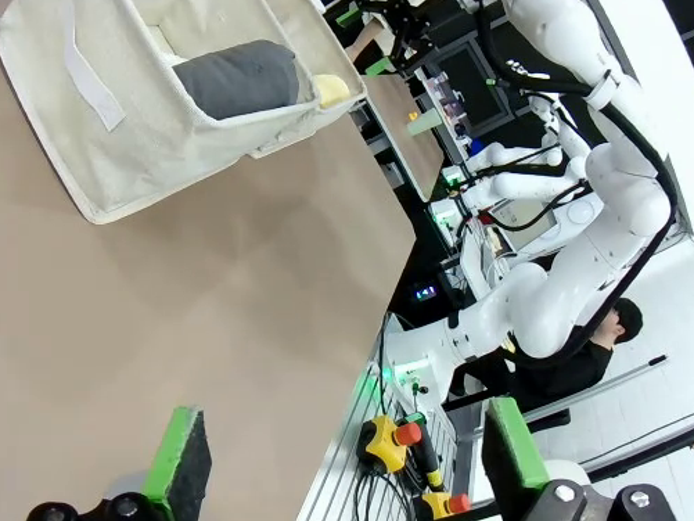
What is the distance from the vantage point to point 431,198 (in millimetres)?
2324

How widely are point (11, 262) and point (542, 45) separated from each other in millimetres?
627

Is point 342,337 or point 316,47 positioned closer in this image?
point 342,337

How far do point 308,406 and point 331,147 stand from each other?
555 mm

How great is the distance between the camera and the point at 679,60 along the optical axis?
3.260m

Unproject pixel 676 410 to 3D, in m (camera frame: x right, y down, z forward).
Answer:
(1.847, 0.820, 2.301)

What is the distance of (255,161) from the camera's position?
65.4 centimetres

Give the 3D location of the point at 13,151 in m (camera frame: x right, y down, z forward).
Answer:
(-0.251, -0.084, 0.316)

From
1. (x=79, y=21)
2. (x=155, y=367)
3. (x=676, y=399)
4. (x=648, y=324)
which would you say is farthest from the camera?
(x=648, y=324)

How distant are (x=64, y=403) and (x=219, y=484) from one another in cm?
14.5

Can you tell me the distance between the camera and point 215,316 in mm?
456

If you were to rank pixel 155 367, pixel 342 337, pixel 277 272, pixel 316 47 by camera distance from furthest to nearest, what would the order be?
1. pixel 316 47
2. pixel 342 337
3. pixel 277 272
4. pixel 155 367

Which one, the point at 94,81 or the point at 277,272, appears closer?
the point at 94,81

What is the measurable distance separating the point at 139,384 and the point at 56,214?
0.472 ft

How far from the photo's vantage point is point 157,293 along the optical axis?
1.316 feet

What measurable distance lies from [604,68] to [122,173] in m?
0.583

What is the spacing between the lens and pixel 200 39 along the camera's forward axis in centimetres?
55.7

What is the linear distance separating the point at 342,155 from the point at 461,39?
362.6 centimetres

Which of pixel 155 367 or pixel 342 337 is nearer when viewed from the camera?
pixel 155 367

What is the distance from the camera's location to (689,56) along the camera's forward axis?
3195mm

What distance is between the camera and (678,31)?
316.2cm

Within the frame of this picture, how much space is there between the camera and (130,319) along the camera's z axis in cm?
36.3

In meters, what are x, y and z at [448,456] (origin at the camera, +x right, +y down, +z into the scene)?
(0.258, 0.493, 1.189)
